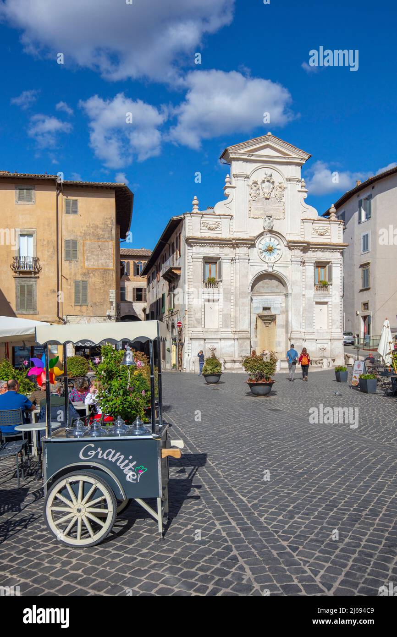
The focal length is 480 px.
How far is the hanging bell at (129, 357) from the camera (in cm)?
675.4
